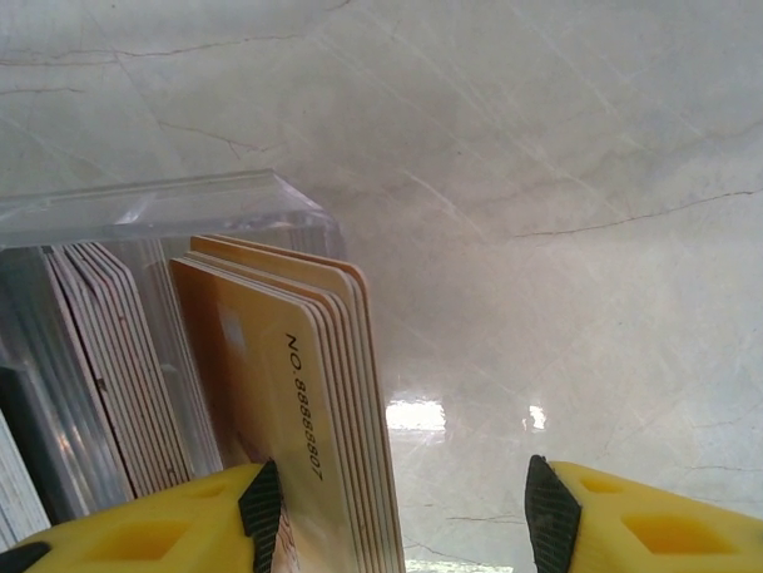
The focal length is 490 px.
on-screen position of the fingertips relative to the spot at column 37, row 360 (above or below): Below.
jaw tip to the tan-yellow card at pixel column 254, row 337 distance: 1.6 in.
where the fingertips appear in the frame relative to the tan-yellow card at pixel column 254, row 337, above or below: Below.
